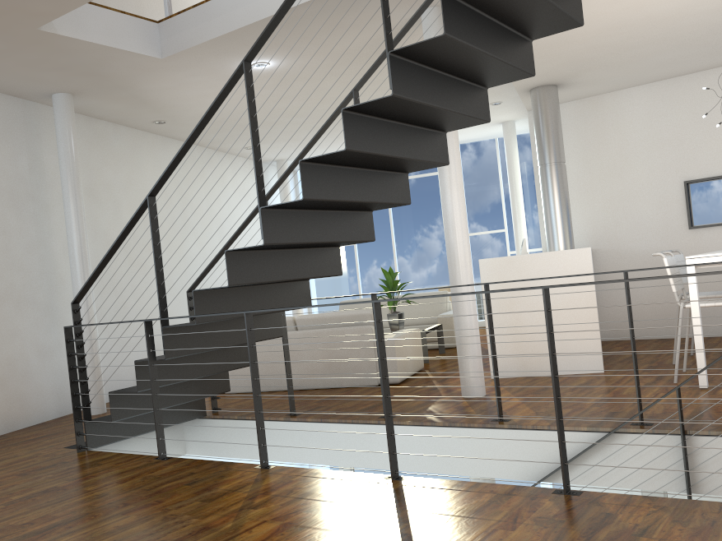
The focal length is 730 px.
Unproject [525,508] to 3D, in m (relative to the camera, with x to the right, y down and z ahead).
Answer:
(0.53, 0.77, 2.38)

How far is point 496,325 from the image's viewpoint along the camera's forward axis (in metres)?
5.12

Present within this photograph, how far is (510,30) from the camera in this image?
325 centimetres

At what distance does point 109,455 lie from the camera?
3.84 m

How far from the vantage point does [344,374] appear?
5.41 meters

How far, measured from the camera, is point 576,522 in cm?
221

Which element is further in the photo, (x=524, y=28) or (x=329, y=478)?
(x=524, y=28)

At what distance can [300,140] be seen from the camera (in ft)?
26.7

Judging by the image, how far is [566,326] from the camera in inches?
196

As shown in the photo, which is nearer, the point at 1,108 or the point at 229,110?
the point at 1,108

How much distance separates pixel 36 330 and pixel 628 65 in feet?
16.0

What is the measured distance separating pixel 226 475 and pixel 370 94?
4.14m

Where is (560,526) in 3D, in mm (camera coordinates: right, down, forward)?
(595, 766, 2188)

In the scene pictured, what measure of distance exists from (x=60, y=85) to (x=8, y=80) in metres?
0.36

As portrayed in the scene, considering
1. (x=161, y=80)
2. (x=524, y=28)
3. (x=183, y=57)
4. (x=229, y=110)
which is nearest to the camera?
(x=524, y=28)

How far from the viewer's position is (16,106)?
533 cm

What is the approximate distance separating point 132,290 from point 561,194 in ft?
12.4

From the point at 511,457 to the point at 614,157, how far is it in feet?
12.5

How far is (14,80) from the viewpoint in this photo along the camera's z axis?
4.97 meters

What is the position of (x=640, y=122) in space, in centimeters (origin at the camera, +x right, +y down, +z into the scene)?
(242, -128, 640)

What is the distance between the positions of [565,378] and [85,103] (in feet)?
13.6

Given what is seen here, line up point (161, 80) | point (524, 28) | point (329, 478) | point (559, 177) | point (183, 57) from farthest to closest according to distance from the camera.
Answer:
point (559, 177) > point (161, 80) > point (183, 57) > point (524, 28) > point (329, 478)

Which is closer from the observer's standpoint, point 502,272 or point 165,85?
point 502,272
